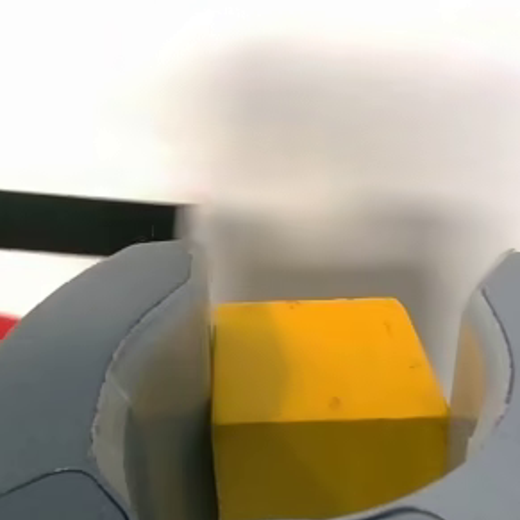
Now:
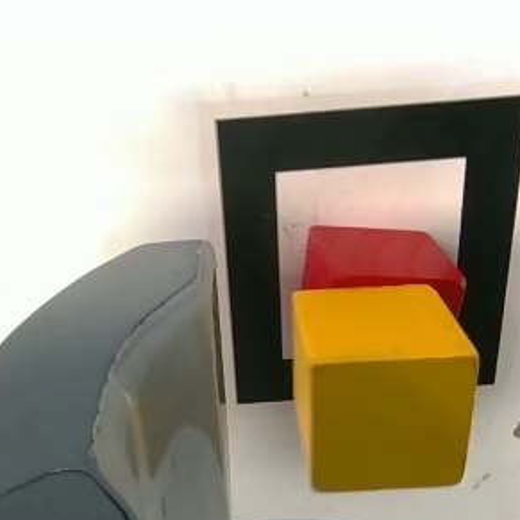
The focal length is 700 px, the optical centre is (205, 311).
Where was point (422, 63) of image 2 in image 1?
[59, 152]
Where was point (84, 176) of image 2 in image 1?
out of view
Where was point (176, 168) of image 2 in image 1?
out of view
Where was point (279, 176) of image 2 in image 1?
out of view
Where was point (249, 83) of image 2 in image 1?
out of view
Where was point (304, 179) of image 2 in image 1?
out of view
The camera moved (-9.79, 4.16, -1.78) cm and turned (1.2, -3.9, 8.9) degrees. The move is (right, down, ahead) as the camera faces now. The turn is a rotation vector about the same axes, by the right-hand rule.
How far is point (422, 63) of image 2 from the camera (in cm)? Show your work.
Match in image 1: (59, 152)
Lens distortion: small
Corrected for the turn = (59, 152) rotated by (-1.2, 3.9, -8.9) degrees = (87, 190)
Parallax in x = 87 − 422 = -335 px
Pixels from centre = 87 − 205 = -118 px
Depth = (focal length × move right − pixels from centre × move ahead) ÷ parallax = (700 × (-9.79) − (-118) × (-1.78)) ÷ (-335) = (-6853 − 210.04) ÷ (-335) = -7063.04 ÷ (-335) = 21.1 cm
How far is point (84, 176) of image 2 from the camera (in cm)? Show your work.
Match in image 1: out of view, so can't triangulate
Estimated depth ≈ 22.5 cm
